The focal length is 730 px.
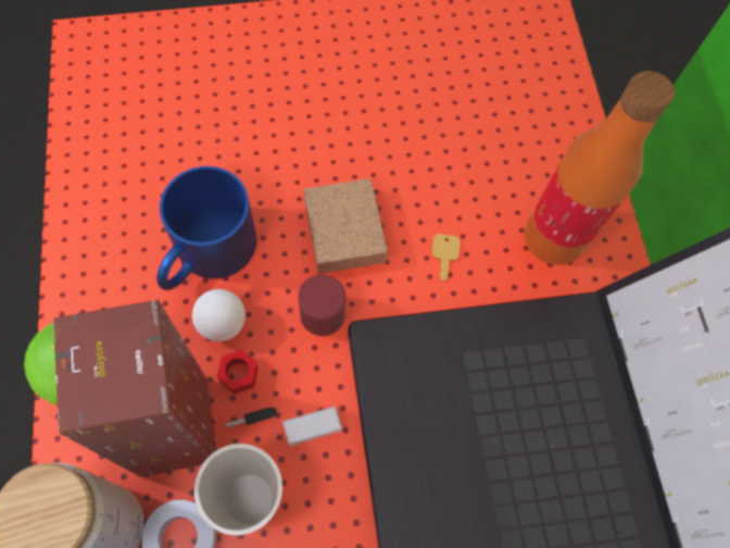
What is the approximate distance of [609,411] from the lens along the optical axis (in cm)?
64.4

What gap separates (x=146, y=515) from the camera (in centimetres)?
60.2

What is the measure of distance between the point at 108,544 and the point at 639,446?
435 mm

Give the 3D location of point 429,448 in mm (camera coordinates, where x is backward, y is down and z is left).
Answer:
(-624, 148, -55)

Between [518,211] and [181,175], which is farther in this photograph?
[518,211]

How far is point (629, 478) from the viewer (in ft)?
2.042

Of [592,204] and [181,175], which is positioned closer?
[592,204]

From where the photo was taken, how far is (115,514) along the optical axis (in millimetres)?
514

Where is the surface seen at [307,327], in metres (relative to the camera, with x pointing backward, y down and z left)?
(-0.659, 0.049, 0.052)

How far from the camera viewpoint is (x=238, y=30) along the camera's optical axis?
80.2cm

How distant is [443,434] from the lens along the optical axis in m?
0.629

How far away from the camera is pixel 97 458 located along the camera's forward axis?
2.029 ft

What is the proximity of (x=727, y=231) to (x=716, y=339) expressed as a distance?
8.6 centimetres

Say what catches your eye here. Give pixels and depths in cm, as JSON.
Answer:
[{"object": "box", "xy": [344, 226], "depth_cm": 68.6}, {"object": "jar", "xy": [65, 510], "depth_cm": 46.7}, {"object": "cylinder", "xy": [322, 304], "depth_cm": 62.9}, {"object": "cup", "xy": [238, 489], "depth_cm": 61.0}]

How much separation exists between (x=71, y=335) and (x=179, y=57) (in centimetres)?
43.5

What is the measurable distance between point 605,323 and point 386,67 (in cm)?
35.0

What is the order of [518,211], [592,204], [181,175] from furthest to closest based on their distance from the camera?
[518,211]
[181,175]
[592,204]

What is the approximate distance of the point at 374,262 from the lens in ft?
2.277
